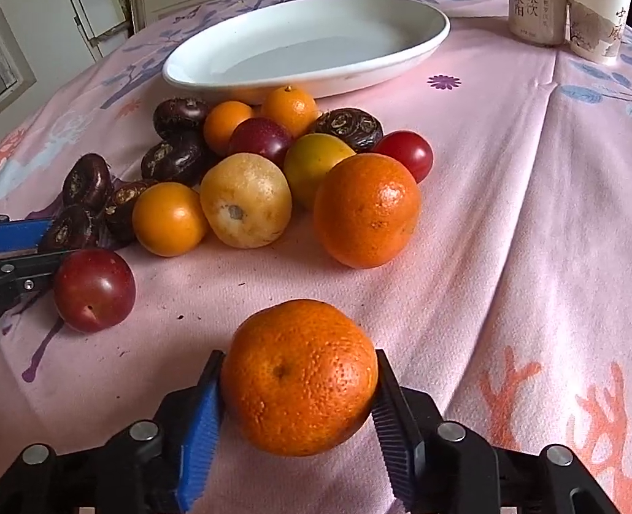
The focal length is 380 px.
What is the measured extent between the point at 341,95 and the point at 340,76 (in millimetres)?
45

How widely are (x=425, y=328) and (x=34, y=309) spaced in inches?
8.38

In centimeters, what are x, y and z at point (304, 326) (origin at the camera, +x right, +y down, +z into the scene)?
(-0.3, 1.8, 10.0)

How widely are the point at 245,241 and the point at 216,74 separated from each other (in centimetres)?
23.7

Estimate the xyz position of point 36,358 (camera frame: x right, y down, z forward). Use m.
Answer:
(-0.146, 0.053, 0.153)

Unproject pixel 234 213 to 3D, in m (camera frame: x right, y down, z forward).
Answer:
(-0.035, -0.019, 0.162)

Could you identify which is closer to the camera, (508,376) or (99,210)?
(508,376)

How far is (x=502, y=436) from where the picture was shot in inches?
4.03

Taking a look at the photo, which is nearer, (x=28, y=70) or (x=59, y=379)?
(x=59, y=379)

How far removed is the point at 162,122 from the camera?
227 millimetres

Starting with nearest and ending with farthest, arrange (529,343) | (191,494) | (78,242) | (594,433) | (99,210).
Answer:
(191,494), (594,433), (529,343), (78,242), (99,210)

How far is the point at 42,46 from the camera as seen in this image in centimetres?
98.1

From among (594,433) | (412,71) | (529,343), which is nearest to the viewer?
(594,433)

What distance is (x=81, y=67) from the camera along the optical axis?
117.1cm

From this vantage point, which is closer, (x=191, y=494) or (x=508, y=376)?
(x=191, y=494)

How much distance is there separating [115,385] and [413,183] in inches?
5.84

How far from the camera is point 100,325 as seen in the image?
154 mm

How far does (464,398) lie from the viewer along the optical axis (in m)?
0.115

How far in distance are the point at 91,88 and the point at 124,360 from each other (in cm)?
44.6

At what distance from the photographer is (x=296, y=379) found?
0.301 feet

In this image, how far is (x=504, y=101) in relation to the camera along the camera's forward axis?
0.227 meters

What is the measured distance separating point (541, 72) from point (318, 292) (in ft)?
0.894

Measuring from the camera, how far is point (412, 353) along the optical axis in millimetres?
130
